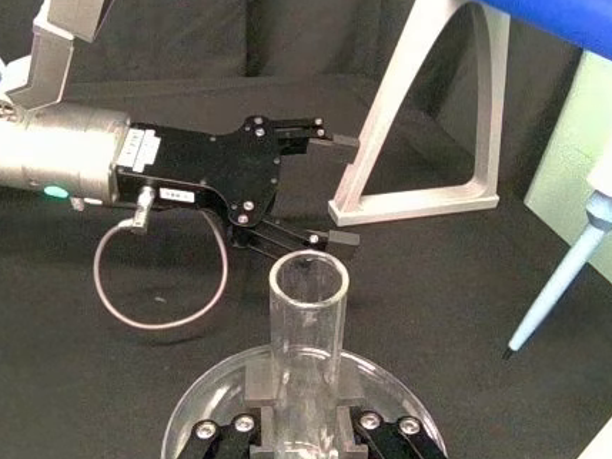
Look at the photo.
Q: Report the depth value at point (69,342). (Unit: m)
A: Roughly 0.364 meters from the viewpoint.
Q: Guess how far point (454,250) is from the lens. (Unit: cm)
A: Maybe 49.6 centimeters.
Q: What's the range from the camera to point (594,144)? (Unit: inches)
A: Around 33.1 inches.
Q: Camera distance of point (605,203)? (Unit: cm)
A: Roughly 25.7 centimeters from the viewpoint.
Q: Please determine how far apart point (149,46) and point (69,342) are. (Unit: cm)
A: Roughly 47.5 centimeters.
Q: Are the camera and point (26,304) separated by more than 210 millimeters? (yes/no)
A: yes
